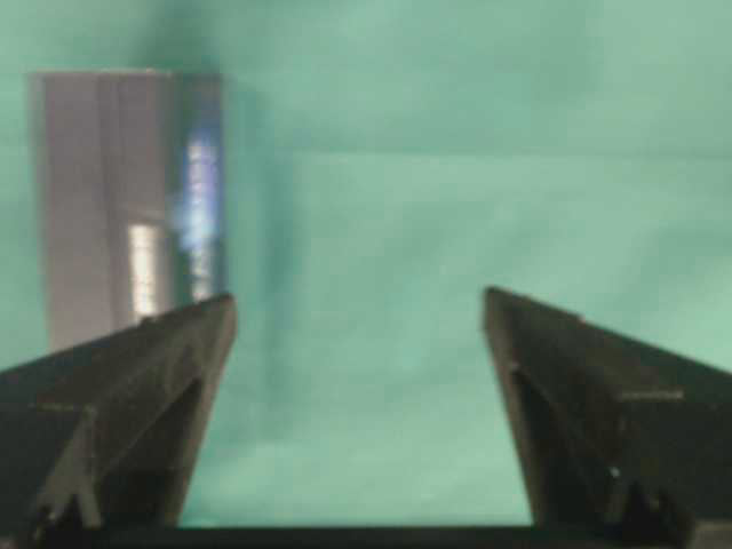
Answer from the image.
Q1. Checking: how far is pixel 357,279 from my camera right now? Round it.
A1. 0.39 metres

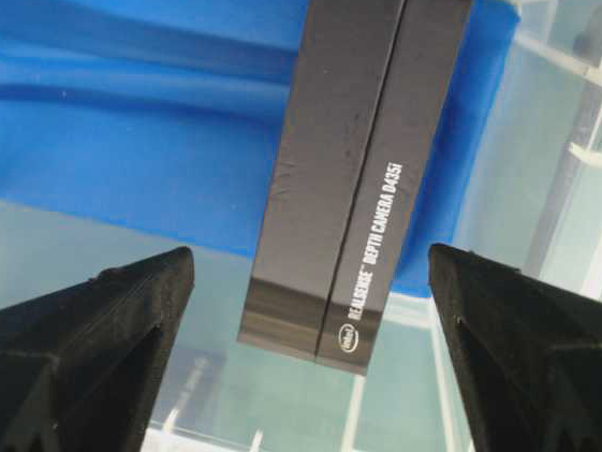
Q2. Checking: how far is pixel 573,224 from my camera right now? Round it.
A2. 0.19 metres

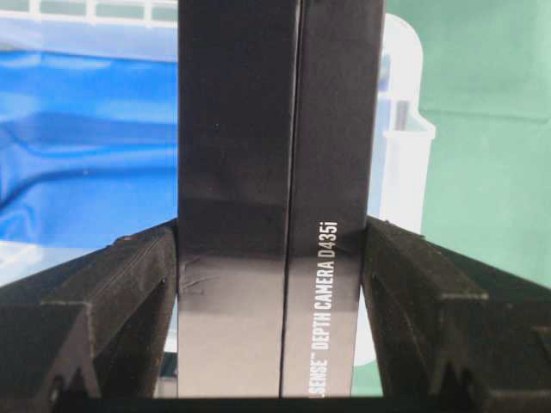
Q3. Checking: how far is pixel 387,263 from my camera right now? Round it.
A3. 0.13 metres

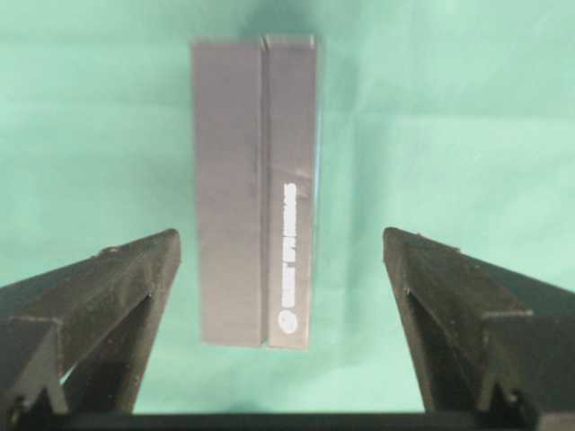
Q4. Checking: how far is pixel 498,174 from my camera right now? Round it.
A4. 0.34 metres

